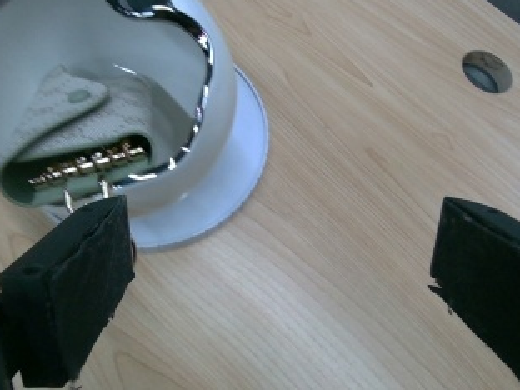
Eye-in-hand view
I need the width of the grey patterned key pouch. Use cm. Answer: 5.9
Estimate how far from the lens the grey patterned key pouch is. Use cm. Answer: 15.0
